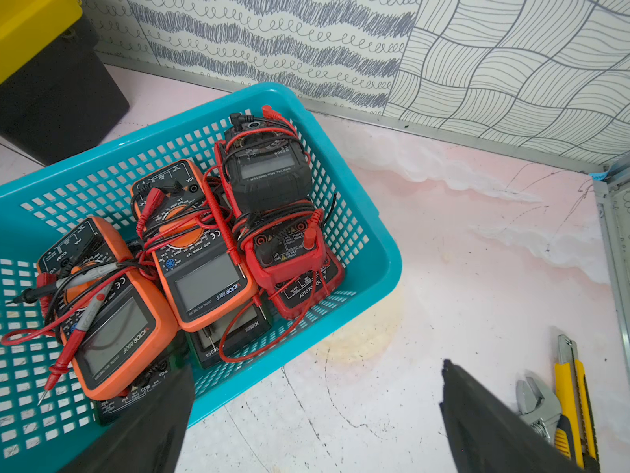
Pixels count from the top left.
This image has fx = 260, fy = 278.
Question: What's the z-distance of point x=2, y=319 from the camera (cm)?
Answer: 23.2 centimetres

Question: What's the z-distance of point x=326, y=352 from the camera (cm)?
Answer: 31.1 centimetres

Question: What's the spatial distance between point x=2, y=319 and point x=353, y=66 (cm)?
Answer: 48.1 centimetres

